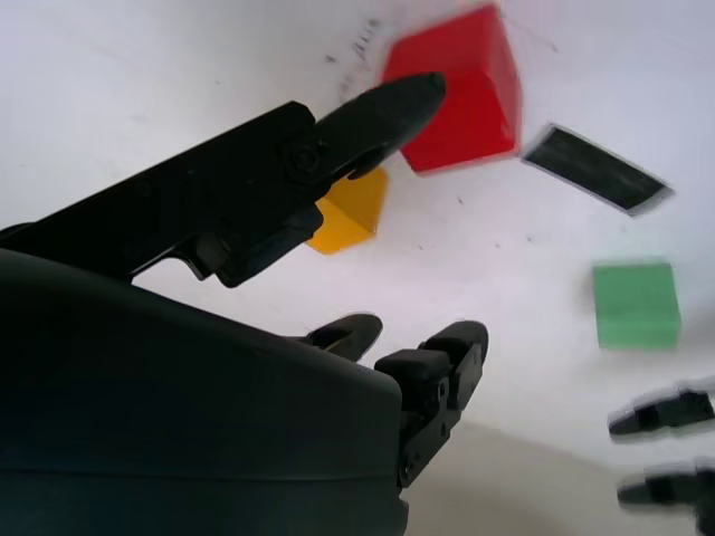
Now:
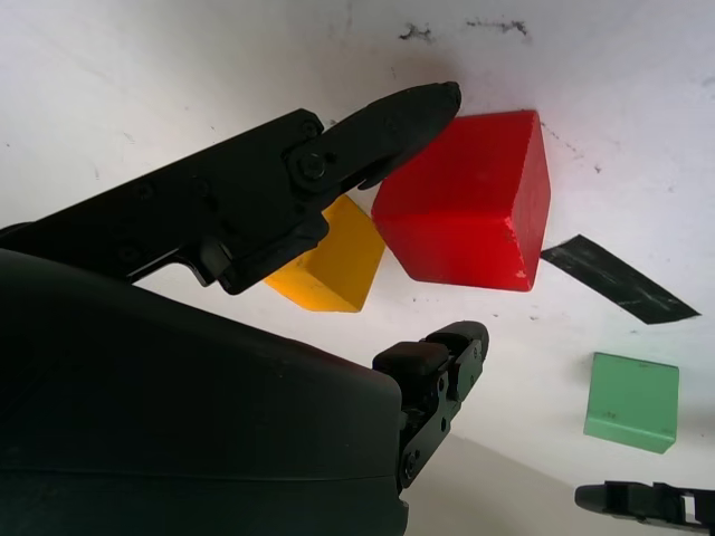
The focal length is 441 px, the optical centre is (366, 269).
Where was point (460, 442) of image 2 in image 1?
[493, 438]
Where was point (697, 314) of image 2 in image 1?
[672, 192]
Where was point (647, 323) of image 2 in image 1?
[631, 214]
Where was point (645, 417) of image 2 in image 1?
[648, 309]
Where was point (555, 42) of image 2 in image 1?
out of view
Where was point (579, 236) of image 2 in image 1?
[554, 128]
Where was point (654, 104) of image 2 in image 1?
out of view
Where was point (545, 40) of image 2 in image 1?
out of view
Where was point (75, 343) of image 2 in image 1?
on the gripper
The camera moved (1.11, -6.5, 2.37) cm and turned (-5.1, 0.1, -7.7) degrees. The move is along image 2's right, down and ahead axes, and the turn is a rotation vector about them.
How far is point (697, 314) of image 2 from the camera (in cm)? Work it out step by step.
In image 1: (672, 192)
Lens distortion: small
With the camera's turn undone = (672, 192) rotated by (5.1, -0.1, 7.7) degrees = (686, 194)
Parallax in y = 194 - 314 = -120 px
Pixels from centre = 194 - 269 = -75 px
Depth = (focal length * move down - pixels from centre * move ahead) / parallax = (441 * (-6.5) - (-75) * 2.37) / (-120) = (-2866.5 - (-177.75)) / (-120) = -2688.75 / (-120) = 22.4 cm
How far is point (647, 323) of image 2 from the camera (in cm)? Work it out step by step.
In image 1: (631, 214)
Lens distortion: small
With the camera's turn undone = (631, 214) rotated by (5.1, -0.1, 7.7) degrees = (641, 210)
Parallax in y = 210 - 323 = -113 px
Pixels from centre = 210 - 269 = -59 px
Depth = (focal length * move down - pixels from centre * move ahead) / parallax = (441 * (-6.5) - (-59) * 2.37) / (-113) = (-2866.5 - (-139.83)) / (-113) = -2726.67 / (-113) = 24.1 cm
